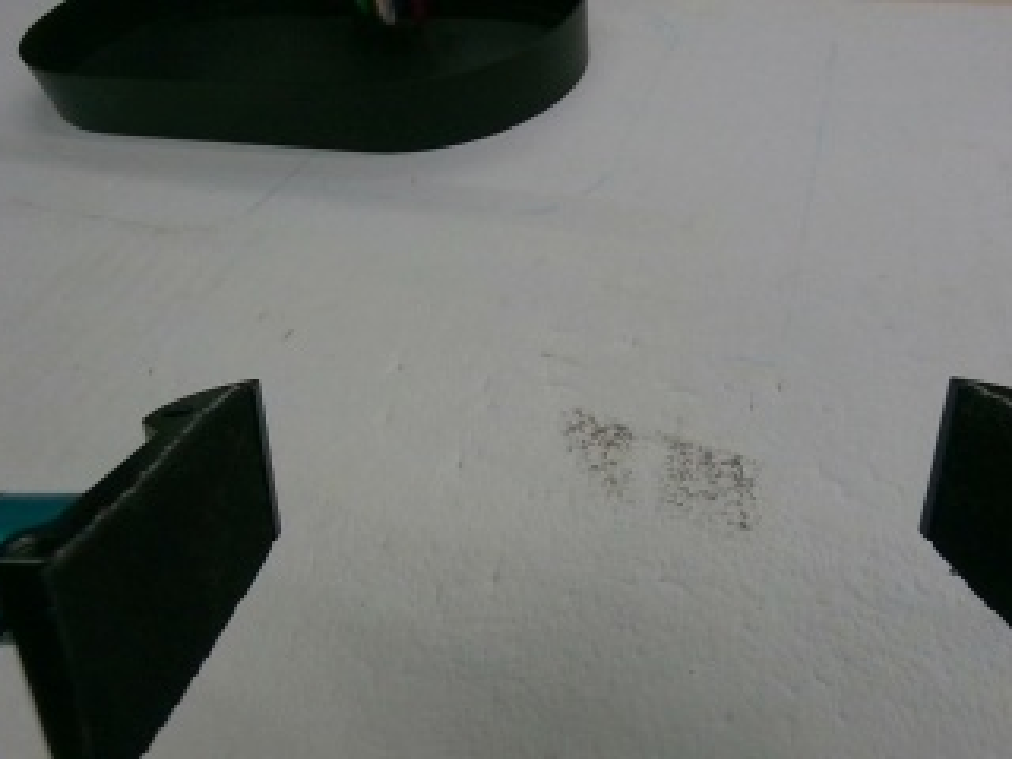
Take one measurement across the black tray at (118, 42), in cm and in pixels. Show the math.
True size ≈ 25.0 cm
Edge pixels: (39, 75), (577, 75)
Apparent size = 577 - 39 = 538 px
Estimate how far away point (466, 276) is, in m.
0.232
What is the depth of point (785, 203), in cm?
23.7
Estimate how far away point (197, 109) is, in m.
0.303
